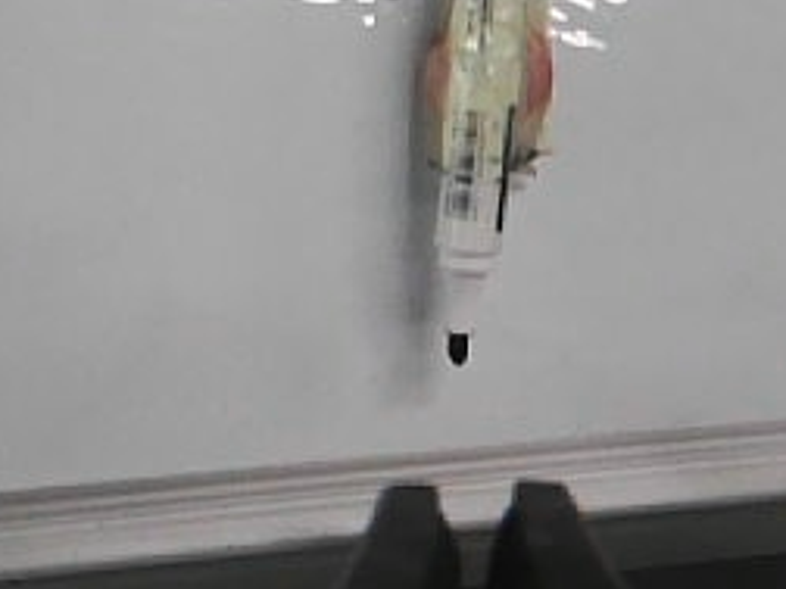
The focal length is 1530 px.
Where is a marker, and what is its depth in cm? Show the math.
Location: (494, 4)
Endpoints: (446, 41), (524, 48)
Size in the image = sqrt((524 - 446)^2 + (48 - 41)^2) = 78 px
Real size: about 1.7 cm
Distance = focal length * real size / size in the image = 1530 * 1.7 / 78 = 33.3 cm
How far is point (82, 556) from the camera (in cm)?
32.8
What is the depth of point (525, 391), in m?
0.355
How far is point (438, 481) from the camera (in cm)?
35.1
